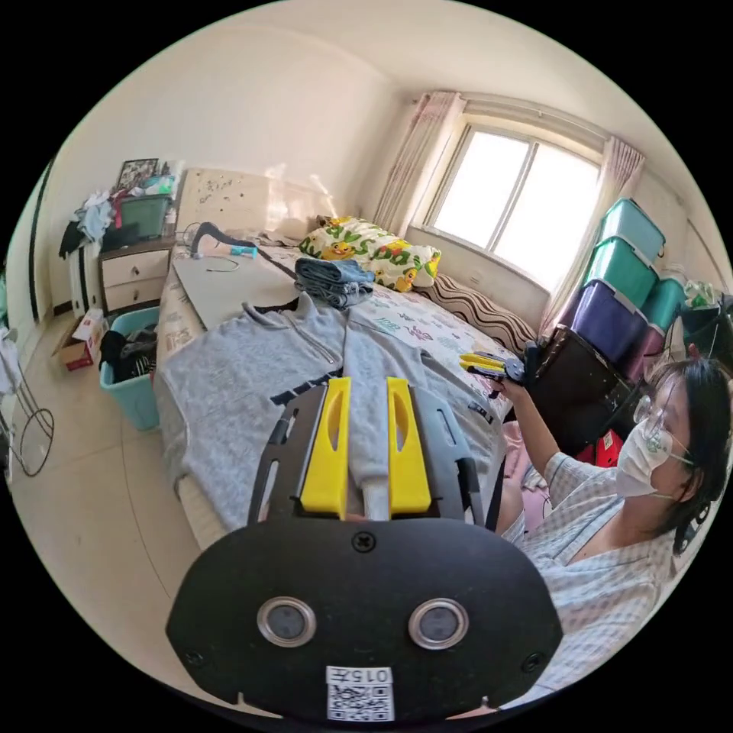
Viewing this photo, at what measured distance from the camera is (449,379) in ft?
2.329

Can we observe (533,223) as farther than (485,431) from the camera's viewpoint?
Yes

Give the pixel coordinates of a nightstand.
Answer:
(134, 276)

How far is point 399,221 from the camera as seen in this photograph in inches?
81.46

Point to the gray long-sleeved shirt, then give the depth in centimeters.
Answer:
[252, 381], 41.0 centimeters

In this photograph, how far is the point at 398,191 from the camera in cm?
195.9

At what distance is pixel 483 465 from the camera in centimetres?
41.1

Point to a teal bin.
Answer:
(134, 381)

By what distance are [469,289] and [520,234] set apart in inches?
37.08

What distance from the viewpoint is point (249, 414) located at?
13.79 inches

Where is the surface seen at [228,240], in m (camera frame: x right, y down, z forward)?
(-1.097, -1.051, 1.278)

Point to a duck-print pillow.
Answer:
(375, 256)

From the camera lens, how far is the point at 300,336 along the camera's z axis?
23.61 inches

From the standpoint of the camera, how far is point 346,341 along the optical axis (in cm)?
65.1

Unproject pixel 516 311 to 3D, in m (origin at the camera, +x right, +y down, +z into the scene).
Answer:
(1.414, -0.592, 1.713)

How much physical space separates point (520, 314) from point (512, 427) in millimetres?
1337

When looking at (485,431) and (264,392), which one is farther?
(485,431)

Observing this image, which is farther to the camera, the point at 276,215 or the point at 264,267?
the point at 276,215

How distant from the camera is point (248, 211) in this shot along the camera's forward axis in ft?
5.171

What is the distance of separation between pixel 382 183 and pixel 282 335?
8.957 ft

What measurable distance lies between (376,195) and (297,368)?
2795 millimetres
